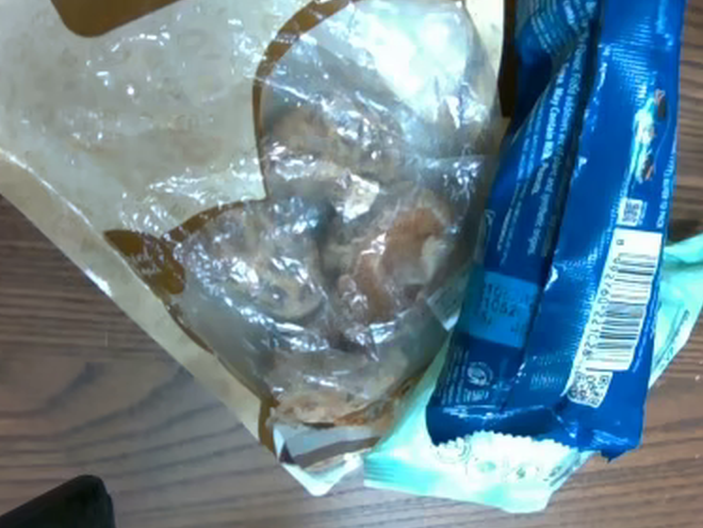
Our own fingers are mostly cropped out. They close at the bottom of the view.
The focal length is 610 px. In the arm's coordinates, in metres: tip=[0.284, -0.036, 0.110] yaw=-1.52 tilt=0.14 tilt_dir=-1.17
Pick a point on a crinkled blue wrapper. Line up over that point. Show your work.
Crinkled blue wrapper: pixel (551, 347)
Spot straight below the gripper: (382, 280)
Gap right in the picture: about 0.040 m
Gap up in the picture: about -0.005 m
Picture right, in the arm's axes = (cos(yaw), sin(yaw)) = (cos(-1.52), sin(-1.52)) = (0.051, -0.999)
Picture up, in the arm's axes = (-sin(yaw), cos(yaw)) = (0.999, 0.051)
Move = gap right * picture right + gap up * picture up = 0.040 * (0.051, -0.999) + (-0.005) * (0.999, 0.051) = (-0.003, -0.040) m
New position = tip + move = (0.284, -0.036) + (-0.003, -0.040) = (0.281, -0.076) m
Length of the move = sqrt((-0.003)^2 + (-0.040)^2) = 0.040 m
Lined up to begin with (within 0.02 m)? 0.040 >= 0.02, so no
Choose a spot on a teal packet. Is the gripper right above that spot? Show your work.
Teal packet: pixel (492, 470)
Spot straight below the gripper: (382, 280)
Gap right in the picture: about 0.036 m
Gap up in the picture: about -0.070 m
Picture right, in the arm's axes = (cos(yaw), sin(yaw)) = (cos(-1.52), sin(-1.52)) = (0.051, -0.999)
Picture up, in the arm's axes = (-sin(yaw), cos(yaw)) = (0.999, 0.051)
Move = gap right * picture right + gap up * picture up = 0.036 * (0.051, -0.999) + (-0.070) * (0.999, 0.051) = (-0.068, -0.040) m
New position = tip + move = (0.284, -0.036) + (-0.068, -0.040) = (0.216, -0.076) m
Length of the move = sqrt((-0.068)^2 + (-0.040)^2) = 0.079 m
Lined up (within 0.02 m)? 0.079 >= 0.02, so no
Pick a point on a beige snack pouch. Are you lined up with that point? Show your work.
Beige snack pouch: pixel (221, 108)
Spot straight below the gripper: (382, 280)
Gap right in the picture: about -0.038 m
Gap up in the picture: about 0.051 m
Picture right, in the arm's axes = (cos(yaw), sin(yaw)) = (cos(-1.52), sin(-1.52)) = (0.051, -0.999)
Picture up, in the arm's axes = (-sin(yaw), cos(yaw)) = (0.999, 0.051)
Move = gap right * picture right + gap up * picture up = -0.038 * (0.051, -0.999) + 0.051 * (0.999, 0.051) = (0.049, 0.041) m
New position = tip + move = (0.284, -0.036) + (0.049, 0.041) = (0.333, 0.005) m
Length of the move = sqrt(0.049^2 + 0.041^2) = 0.064 m
Lined up (within 0.02 m)? 0.064 >= 0.02, so no
